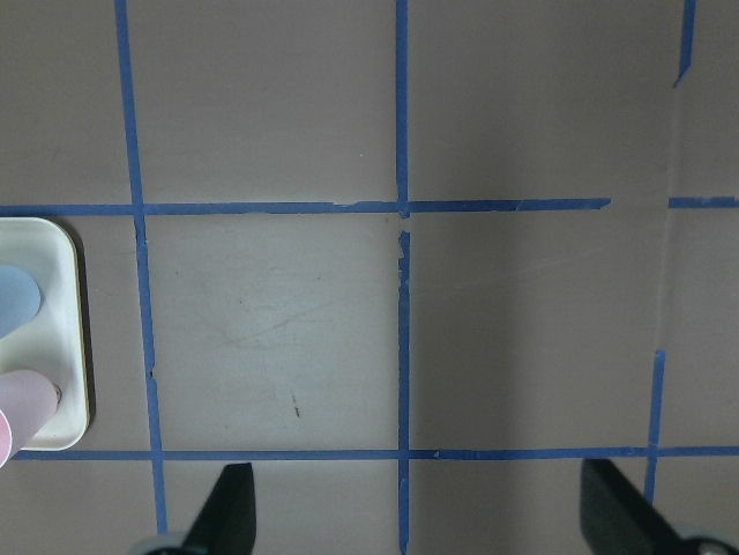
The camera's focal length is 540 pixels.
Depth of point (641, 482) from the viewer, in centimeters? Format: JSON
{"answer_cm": 52.5}
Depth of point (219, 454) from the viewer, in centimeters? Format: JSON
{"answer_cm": 52.4}
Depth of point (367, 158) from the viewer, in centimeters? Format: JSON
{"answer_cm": 47.5}
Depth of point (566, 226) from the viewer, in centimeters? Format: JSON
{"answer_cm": 48.3}
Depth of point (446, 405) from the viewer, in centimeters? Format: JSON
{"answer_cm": 51.3}
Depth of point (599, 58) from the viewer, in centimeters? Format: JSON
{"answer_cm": 45.9}
